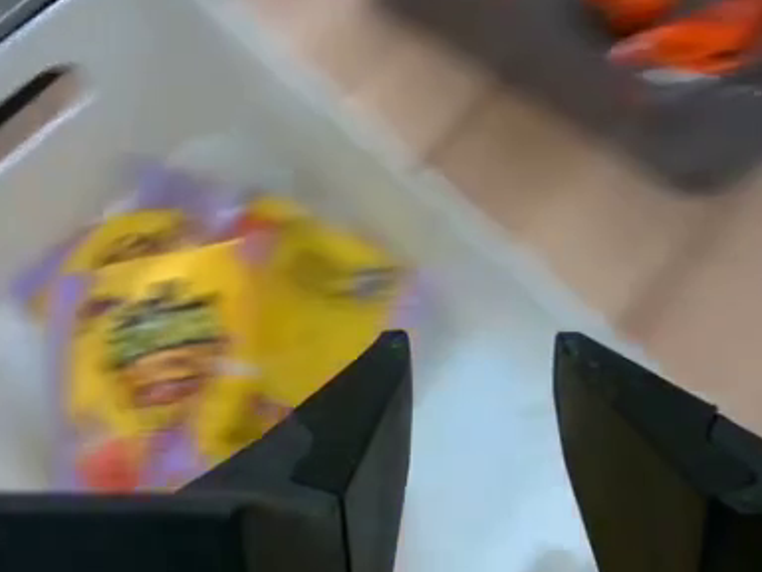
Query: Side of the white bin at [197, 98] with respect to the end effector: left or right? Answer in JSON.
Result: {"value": "left"}
